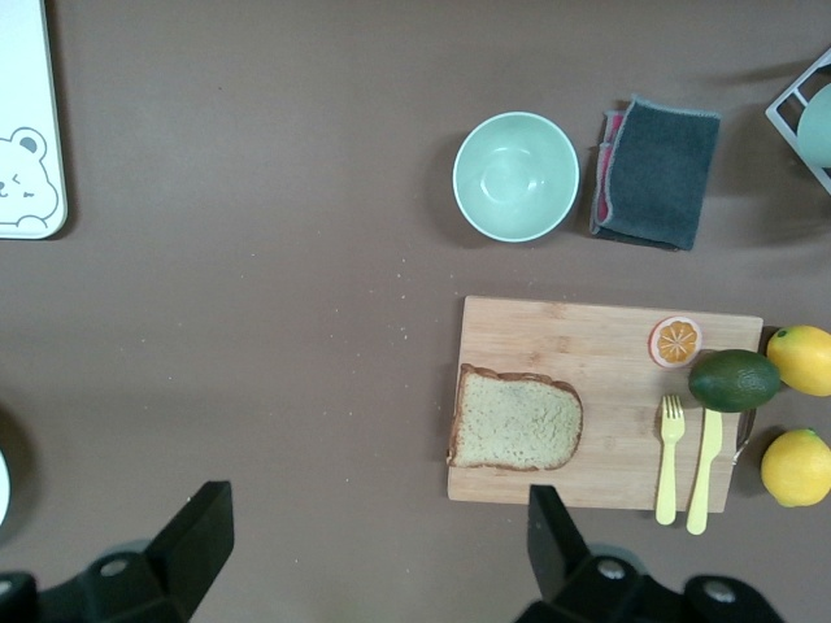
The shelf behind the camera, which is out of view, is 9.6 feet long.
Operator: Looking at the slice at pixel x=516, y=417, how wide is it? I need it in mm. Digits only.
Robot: 140
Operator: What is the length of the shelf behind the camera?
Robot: 9.6 feet
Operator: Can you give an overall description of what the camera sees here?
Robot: A brownish-grey tabletop is seen from above, with a wooden board holding bread, a citrus slice, a dark green fruit and yellow cutlery. Two yellow fruits sit beside the board, and a pale green bowl and folded cloths lie above it. Black gripper fingers reach in from the bottom edge.
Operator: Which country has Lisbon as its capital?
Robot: Lisbon is the capital of Portugal.
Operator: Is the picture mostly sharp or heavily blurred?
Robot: Mostly sharp
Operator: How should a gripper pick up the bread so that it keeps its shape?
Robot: Grip it lightly by its edges and lift it slowly so it doesn't get squashed or torn.
